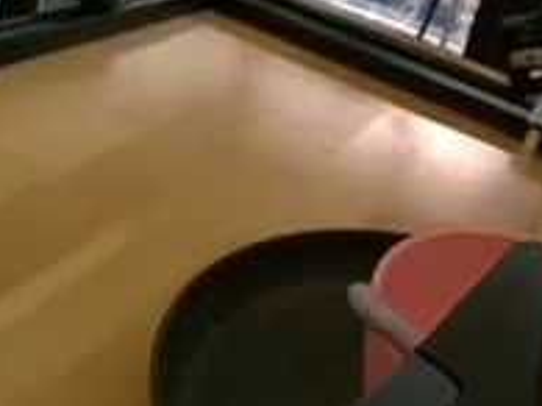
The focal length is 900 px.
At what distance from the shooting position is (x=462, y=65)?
2.668 feet

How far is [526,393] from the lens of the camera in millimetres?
68

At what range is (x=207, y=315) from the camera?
37.8 cm

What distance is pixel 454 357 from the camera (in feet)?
0.242

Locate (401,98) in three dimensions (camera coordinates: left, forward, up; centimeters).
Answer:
(-11.0, 75.1, 8.7)

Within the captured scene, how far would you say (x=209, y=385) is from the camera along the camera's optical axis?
35.7cm

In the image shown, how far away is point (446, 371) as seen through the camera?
7.2 centimetres

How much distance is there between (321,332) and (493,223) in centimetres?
21.1

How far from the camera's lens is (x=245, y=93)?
667mm

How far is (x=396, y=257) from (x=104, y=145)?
245 millimetres

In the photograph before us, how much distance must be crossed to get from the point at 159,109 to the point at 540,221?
0.857ft

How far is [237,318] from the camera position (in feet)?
1.284

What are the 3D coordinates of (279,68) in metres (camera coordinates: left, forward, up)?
(-0.009, 0.730, 0.107)

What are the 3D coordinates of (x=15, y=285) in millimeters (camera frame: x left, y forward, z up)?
(101, 410, -33)

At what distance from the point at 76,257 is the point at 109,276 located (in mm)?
19

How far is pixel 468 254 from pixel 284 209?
17.1 cm

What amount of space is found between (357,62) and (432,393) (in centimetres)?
73.8

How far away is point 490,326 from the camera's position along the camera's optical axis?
0.079 metres
